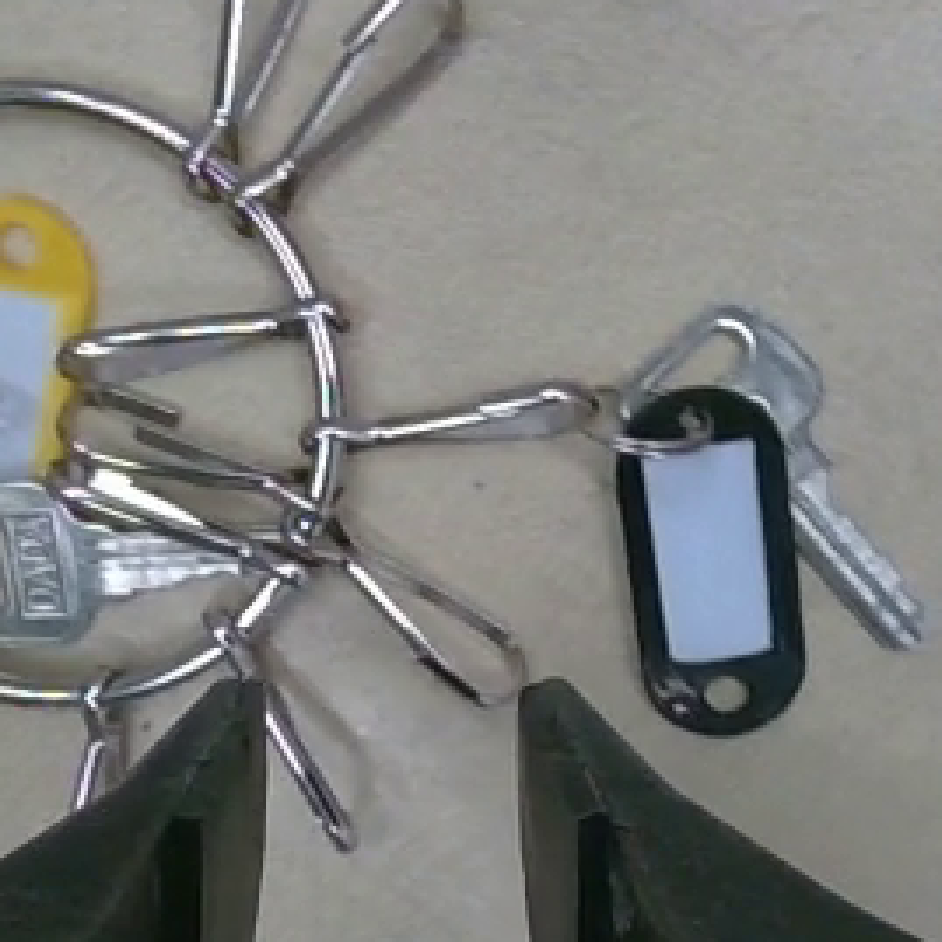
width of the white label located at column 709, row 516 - 14 millimeters
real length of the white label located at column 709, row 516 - 29 millimeters
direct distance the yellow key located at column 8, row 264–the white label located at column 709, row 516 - 99 millimeters
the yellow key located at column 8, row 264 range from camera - 183 millimeters
